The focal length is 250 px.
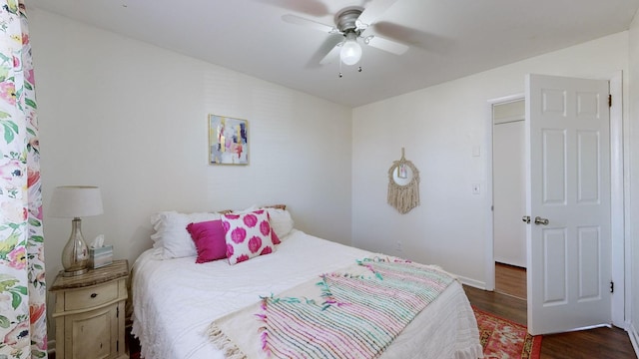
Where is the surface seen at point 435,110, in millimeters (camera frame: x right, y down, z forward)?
(1475, -880, 3131)

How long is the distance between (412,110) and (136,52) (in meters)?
3.09

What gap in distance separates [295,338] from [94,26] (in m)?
2.63

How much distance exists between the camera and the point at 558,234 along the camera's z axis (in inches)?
79.7

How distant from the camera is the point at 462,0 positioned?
5.33 ft

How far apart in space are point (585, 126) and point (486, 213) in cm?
113

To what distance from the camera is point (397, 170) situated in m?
3.51

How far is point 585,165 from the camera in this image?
2.06 meters

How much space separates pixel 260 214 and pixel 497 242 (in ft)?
11.9

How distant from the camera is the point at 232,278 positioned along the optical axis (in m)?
1.58

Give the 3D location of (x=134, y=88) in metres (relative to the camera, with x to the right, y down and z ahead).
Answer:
(-1.57, -0.78, 2.10)

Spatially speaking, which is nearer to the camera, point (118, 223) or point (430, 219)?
point (118, 223)

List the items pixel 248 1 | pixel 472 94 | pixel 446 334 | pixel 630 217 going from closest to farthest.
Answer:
pixel 446 334
pixel 248 1
pixel 630 217
pixel 472 94

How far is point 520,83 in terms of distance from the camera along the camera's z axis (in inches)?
97.8

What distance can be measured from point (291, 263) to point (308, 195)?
1651 millimetres

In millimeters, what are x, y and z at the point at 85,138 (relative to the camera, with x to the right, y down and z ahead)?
(-1785, -316, 1882)

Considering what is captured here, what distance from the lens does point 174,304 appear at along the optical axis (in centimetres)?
128

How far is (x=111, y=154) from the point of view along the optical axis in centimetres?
199

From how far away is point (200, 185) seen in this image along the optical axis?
2.47 m

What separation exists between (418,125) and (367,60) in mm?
1276

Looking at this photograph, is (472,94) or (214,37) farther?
(472,94)

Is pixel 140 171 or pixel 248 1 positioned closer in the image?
pixel 248 1

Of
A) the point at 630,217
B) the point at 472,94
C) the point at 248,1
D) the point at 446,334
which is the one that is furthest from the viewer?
the point at 472,94
